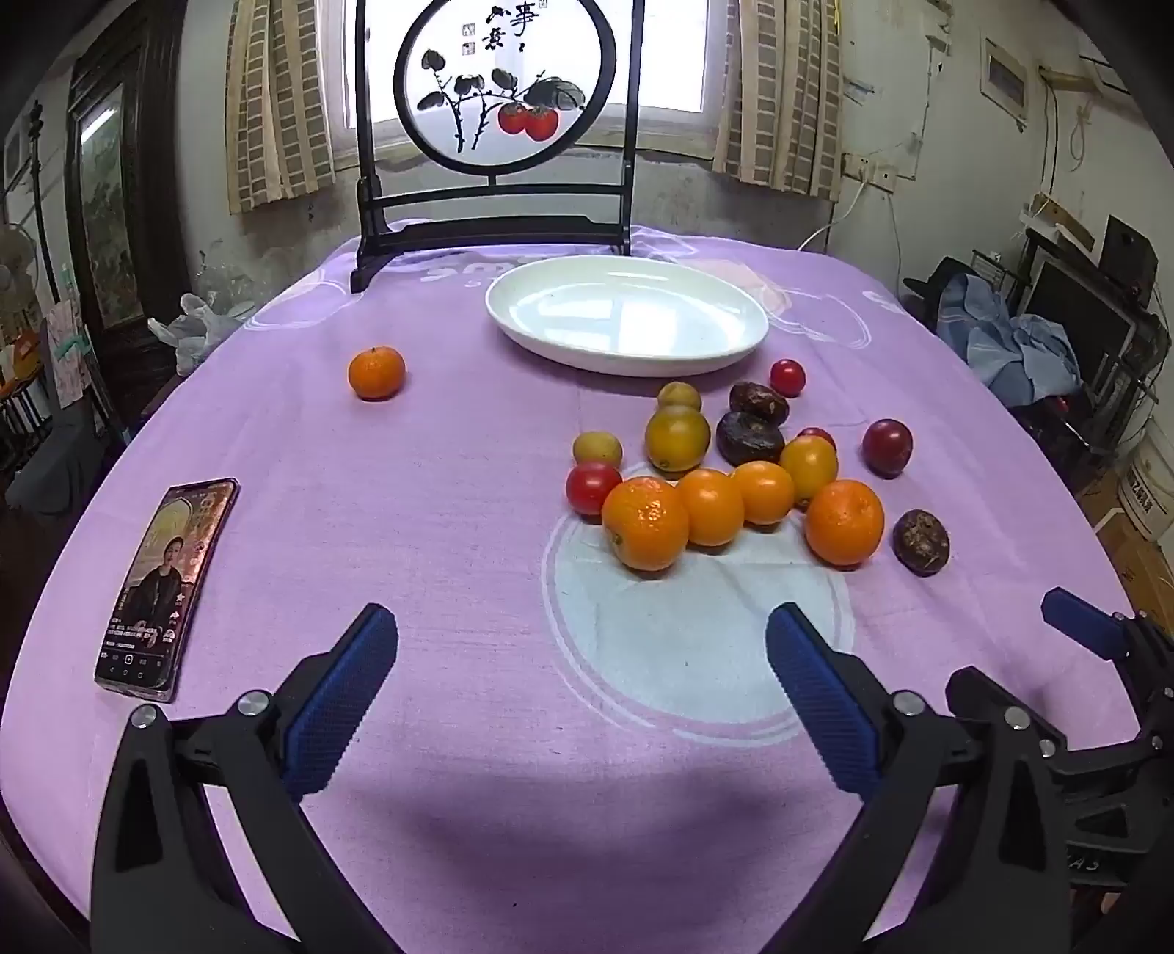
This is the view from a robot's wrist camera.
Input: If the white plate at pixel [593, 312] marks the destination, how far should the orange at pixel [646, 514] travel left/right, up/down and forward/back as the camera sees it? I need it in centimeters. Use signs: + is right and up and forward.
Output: [-1.6, 17.7, 21.7]
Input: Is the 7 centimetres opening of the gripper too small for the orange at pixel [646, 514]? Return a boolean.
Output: False
